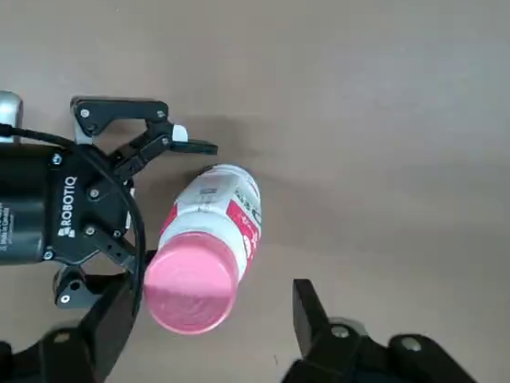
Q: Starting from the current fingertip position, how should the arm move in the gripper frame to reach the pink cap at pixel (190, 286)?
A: 0.4 in to the left, 0.2 in up, 0.4 in back
